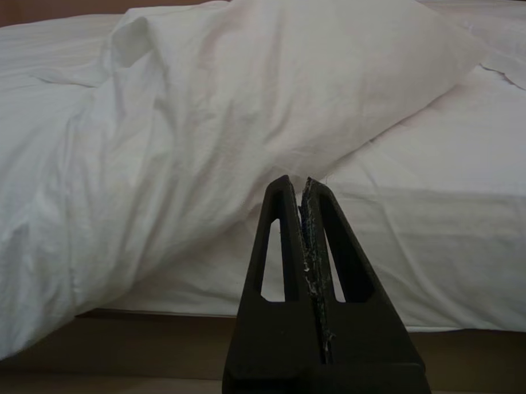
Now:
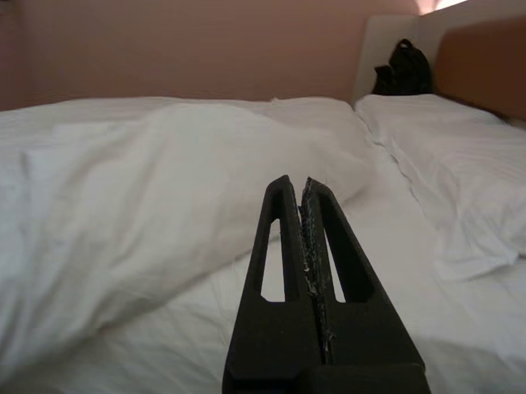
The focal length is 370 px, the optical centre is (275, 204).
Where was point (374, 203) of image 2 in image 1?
[477, 91]
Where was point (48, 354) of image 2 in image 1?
[198, 241]
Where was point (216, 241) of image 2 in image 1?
[361, 117]
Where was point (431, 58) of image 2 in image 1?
out of view
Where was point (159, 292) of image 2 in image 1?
[311, 170]
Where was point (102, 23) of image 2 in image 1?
out of view
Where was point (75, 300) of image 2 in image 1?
[230, 179]
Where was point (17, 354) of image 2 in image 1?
[170, 240]
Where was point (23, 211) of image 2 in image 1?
[154, 86]
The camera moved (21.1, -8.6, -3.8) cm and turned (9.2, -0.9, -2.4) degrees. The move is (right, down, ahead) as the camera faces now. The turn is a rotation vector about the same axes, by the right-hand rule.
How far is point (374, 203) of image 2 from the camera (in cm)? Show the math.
Match in image 1: (477, 91)
Lens distortion: small
Corrected for the turn = (477, 91) rotated by (-9.2, 0.9, 2.4) degrees = (481, 161)
Shift in x = 481 - 374 = 107 px
Pixels from centre = 481 - 275 = 206 px
Depth = (focal length * move right - pixels from centre * move ahead) / shift = (370 * 21.1 - 206 * (-3.8)) / 107 = (7807 - (-782.8)) / 107 = 8589.8 / 107 = 80.3 cm
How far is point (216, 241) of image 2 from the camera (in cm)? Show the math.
Match in image 1: (361, 117)
Lens distortion: small
Corrected for the turn = (361, 117) rotated by (-9.2, 0.9, 2.4) degrees = (367, 181)
Shift in x = 367 - 216 = 151 px
Pixels from centre = 367 - 275 = 92 px
Depth = (focal length * move right - pixels from centre * move ahead) / shift = (370 * 21.1 - 92 * (-3.8)) / 151 = (7807 - (-349.6)) / 151 = 8156.6 / 151 = 54.0 cm
